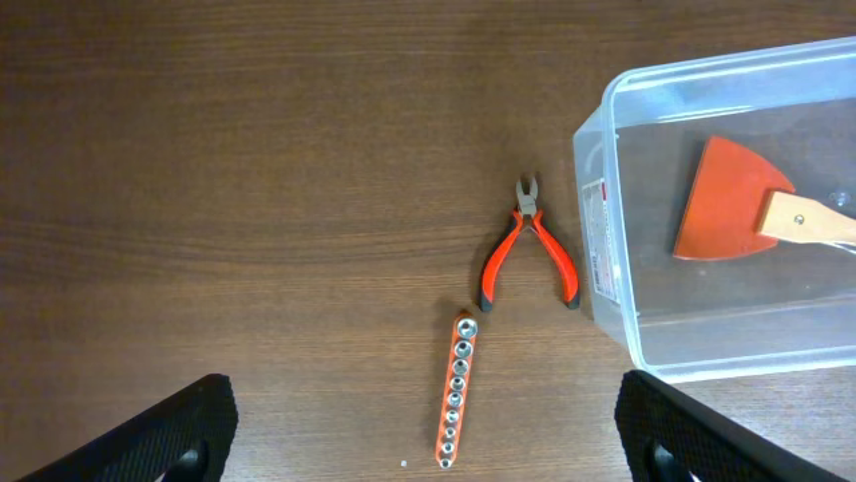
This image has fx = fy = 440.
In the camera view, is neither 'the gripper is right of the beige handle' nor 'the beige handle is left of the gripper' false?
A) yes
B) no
B)
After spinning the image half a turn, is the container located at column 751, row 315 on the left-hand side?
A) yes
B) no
A)
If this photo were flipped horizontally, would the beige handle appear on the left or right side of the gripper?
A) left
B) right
A)
